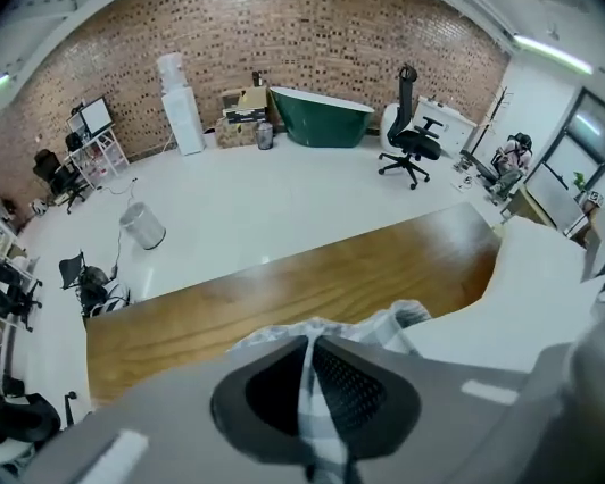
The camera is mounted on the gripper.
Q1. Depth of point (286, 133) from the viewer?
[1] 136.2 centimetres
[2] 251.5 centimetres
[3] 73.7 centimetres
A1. 2

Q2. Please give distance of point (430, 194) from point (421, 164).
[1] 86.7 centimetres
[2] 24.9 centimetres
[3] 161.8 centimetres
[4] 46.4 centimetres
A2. 1

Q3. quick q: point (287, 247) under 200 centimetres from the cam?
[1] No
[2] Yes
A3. 2

